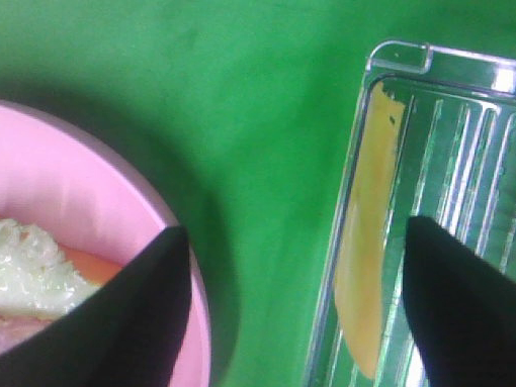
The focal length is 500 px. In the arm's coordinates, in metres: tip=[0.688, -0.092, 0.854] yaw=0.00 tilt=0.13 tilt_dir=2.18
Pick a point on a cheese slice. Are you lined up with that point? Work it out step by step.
Cheese slice: at (359, 267)
Where the gripper would land: (301, 133)
Gap right in the image: about 0.020 m
Gap up in the image: about -0.019 m
Image right, in the arm's axes = (cos(yaw), sin(yaw)) = (cos(0.00), sin(0.00)) = (1.000, 0.000)
Image up, in the arm's axes = (-sin(yaw), cos(yaw)) = (0.000, 1.000)
Move = gap right * image right + gap up * image up = 0.020 * (1.000, 0.000) + (-0.019) * (0.000, 1.000) = (0.020, -0.019) m
Goal = tip + move = (0.688, -0.092) + (0.020, -0.019) = (0.708, -0.111) m
Length of the move = sqrt(0.020^2 + (-0.019)^2) = 0.028 m
Lined up (within 0.02 m)? 0.028 >= 0.02, so no
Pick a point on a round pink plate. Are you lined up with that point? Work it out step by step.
Round pink plate: at (35, 170)
Where the gripper would land: (301, 133)
Gap right in the image: about -0.119 m
Gap up in the image: about -0.018 m
Image right, in the arm's axes = (cos(yaw), sin(yaw)) = (cos(0.00), sin(0.00)) = (1.000, 0.000)
Image up, in the arm's axes = (-sin(yaw), cos(yaw)) = (0.000, 1.000)
Move = gap right * image right + gap up * image up = -0.119 * (1.000, 0.000) + (-0.018) * (0.000, 1.000) = (-0.119, -0.018) m
Goal = tip + move = (0.688, -0.092) + (-0.119, -0.018) = (0.569, -0.110) m
Length of the move = sqrt((-0.119)^2 + (-0.018)^2) = 0.120 m
Lined up (within 0.02 m)? 0.120 >= 0.02, so no
